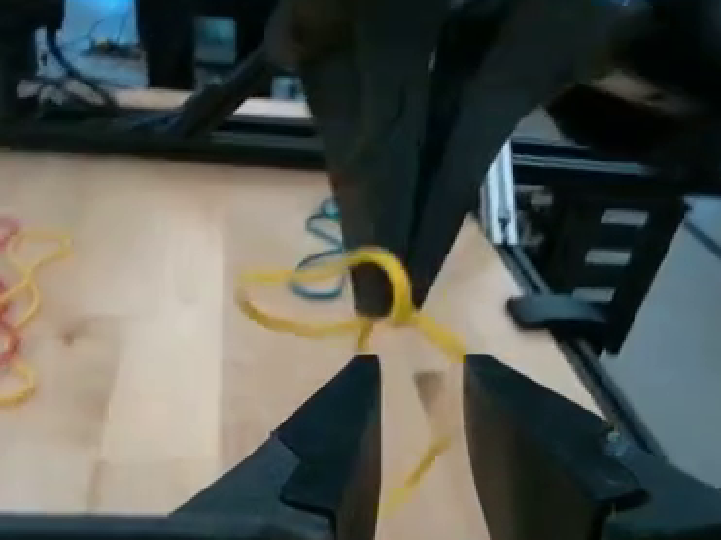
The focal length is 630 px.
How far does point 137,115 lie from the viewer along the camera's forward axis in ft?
1.654

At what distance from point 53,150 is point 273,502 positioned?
48.6 cm

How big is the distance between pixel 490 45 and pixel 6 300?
0.285 metres

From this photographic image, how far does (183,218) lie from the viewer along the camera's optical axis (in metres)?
0.420

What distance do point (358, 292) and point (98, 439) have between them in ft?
0.539

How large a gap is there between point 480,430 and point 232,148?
0.440 meters

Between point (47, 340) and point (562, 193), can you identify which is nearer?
point (47, 340)

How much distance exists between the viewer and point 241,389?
0.290 meters

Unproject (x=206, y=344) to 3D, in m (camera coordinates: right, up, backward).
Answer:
(-0.077, -0.038, -0.315)

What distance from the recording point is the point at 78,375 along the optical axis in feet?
0.931

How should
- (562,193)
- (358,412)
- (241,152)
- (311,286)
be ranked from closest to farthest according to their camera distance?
(358,412), (311,286), (241,152), (562,193)

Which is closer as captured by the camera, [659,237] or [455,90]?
[455,90]

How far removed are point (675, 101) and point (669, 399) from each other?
1628 mm

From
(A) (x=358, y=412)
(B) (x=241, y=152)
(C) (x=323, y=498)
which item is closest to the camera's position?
(C) (x=323, y=498)

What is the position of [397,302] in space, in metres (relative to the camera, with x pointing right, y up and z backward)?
(0.008, -0.007, -0.137)

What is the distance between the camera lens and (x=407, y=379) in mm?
311

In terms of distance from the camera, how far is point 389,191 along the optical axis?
13.8cm

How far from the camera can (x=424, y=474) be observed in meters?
0.261

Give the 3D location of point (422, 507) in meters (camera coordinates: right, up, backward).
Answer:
(0.024, -0.094, -0.246)

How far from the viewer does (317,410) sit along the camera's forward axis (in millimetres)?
81

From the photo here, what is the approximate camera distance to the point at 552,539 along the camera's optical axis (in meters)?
0.068

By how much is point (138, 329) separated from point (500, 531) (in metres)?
0.266

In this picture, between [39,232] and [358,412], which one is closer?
[358,412]
